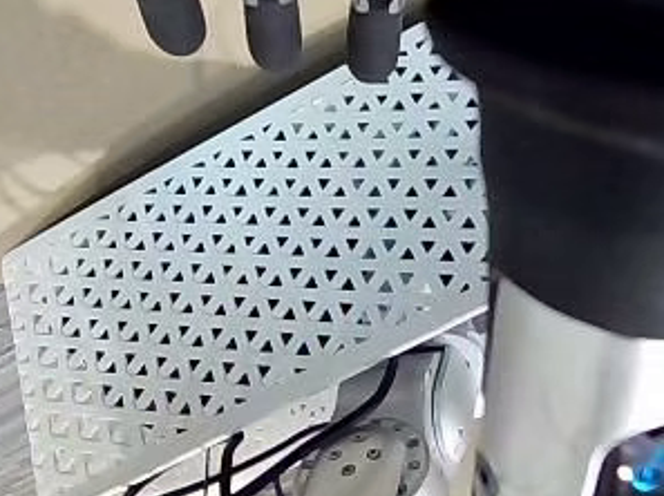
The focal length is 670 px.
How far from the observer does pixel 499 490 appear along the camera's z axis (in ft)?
0.30

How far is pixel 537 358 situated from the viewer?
7.4 cm

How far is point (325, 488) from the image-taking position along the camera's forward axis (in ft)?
1.12

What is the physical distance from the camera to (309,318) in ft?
0.89

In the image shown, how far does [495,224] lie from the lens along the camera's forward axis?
6.8cm

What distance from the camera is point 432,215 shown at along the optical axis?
0.27 meters

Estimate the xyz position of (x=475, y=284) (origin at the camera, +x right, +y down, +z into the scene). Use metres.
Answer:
(0.055, 0.014, 0.256)

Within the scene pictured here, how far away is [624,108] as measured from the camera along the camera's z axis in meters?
0.05

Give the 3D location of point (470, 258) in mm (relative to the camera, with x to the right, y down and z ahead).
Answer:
(54, 4, 260)

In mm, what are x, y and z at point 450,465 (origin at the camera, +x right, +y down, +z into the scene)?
(63, 115, 361)

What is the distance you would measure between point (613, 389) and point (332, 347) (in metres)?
0.20

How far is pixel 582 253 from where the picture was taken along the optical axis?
6.1 cm

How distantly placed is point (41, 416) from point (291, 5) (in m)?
0.22

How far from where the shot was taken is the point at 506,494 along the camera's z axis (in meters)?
0.09
